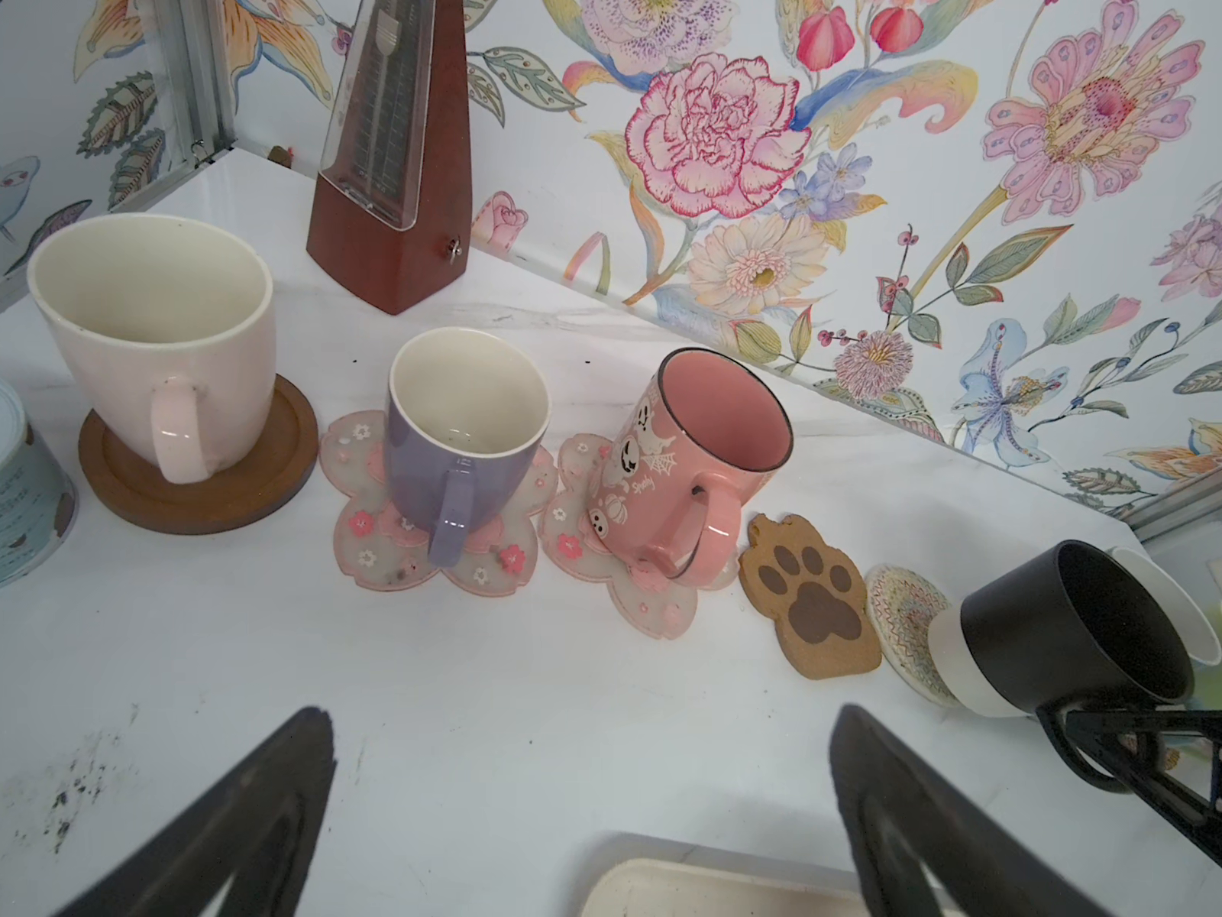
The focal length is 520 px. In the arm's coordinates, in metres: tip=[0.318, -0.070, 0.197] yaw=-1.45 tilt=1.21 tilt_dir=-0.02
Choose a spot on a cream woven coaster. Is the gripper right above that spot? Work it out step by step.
Cream woven coaster: at (903, 620)
Going straight down, the gripper lands at: (430, 854)
Offset right in the picture ≈ 0.344 m
Offset up in the picture ≈ 0.146 m
Picture right, in the arm's axes = (cos(yaw), sin(yaw)) = (cos(-1.45), sin(-1.45)) = (0.121, -0.993)
Picture up, in the arm's axes = (-sin(yaw), cos(yaw)) = (0.993, 0.121)
Move = offset right · picture right + offset up · picture up = 0.344 · (0.121, -0.993) + 0.146 · (0.993, 0.121) = (0.187, -0.324) m
Target = tip + move = (0.318, -0.070) + (0.187, -0.324) = (0.505, -0.394) m
Distance to move = √(0.187² + (-0.324)²) = 0.374 m
Lined up (within 0.02 m)? 0.374 ≥ 0.02, so no
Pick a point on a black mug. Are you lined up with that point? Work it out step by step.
Black mug: at (1079, 627)
Going straight down, the gripper lands at: (430, 854)
Offset right in the picture ≈ 0.321 m
Offset up in the picture ≈ 0.090 m
Picture right, in the arm's axes = (cos(yaw), sin(yaw)) = (cos(-1.45), sin(-1.45)) = (0.121, -0.993)
Picture up, in the arm's axes = (-sin(yaw), cos(yaw)) = (0.993, 0.121)
Move = offset right · picture right + offset up · picture up = 0.321 · (0.121, -0.993) + 0.090 · (0.993, 0.121) = (0.128, -0.308) m
Target = tip + move = (0.318, -0.070) + (0.128, -0.308) = (0.446, -0.378) m
Distance to move = √(0.128² + (-0.308)²) = 0.334 m
Lined up (within 0.02 m)? 0.334 ≥ 0.02, so no
